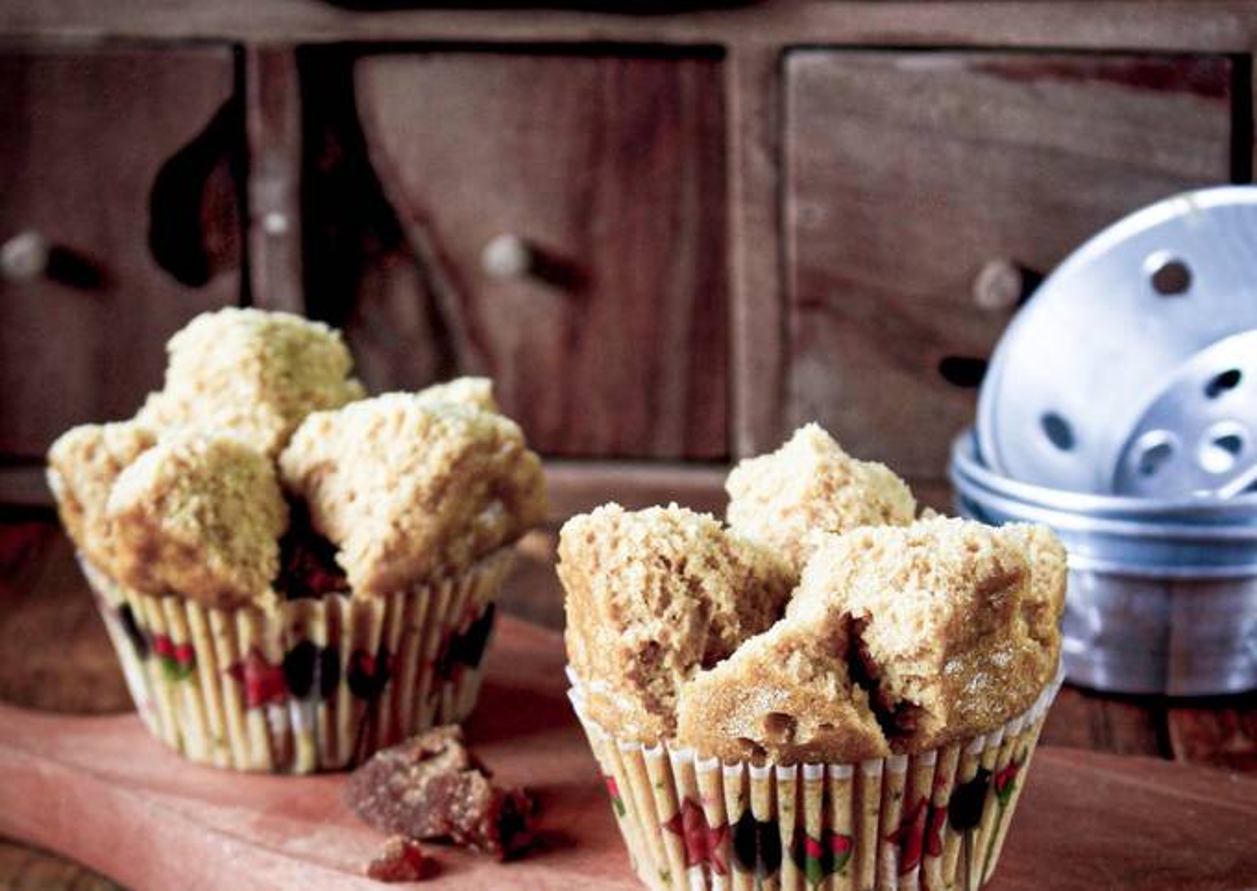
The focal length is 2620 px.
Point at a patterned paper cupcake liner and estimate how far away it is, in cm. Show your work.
Location: (302, 670)
Endpoints: (128, 681), (483, 651)
Size in the image = √((483 − 128)² + (681 − 651)²) = 356 px
Real size ≈ 5.3 cm
Depth = focal length × real size ÷ size in the image = 2620 × 5.3 ÷ 356 = 39.0 cm
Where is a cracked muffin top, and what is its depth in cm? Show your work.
Location: (819, 640)
Endpoints: (568, 644), (1056, 622)
Size in the image = √((1056 − 568)² + (644 − 622)²) = 488 px
Real size ≈ 6.0 cm
Depth = focal length × real size ÷ size in the image = 2620 × 6.0 ÷ 488 = 32.2 cm
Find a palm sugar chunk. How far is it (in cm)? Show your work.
Location: (440, 795)
Endpoints: (353, 771), (533, 825)
Size in the image = √((533 − 353)² + (825 − 771)²) = 188 px
Real size ≈ 2.6 cm
Depth = focal length × real size ÷ size in the image = 2620 × 2.6 ÷ 188 = 36.2 cm
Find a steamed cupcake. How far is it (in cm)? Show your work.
Location: (296, 546)
Endpoints: (48, 457), (492, 616)
Size in the image = √((492 − 48)² + (616 − 457)²) = 472 px
Real size ≈ 6.9 cm
Depth = focal length × real size ÷ size in the image = 2620 × 6.9 ÷ 472 = 38.3 cm
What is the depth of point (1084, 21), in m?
0.478
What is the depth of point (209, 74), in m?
0.509
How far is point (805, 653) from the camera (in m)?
0.317
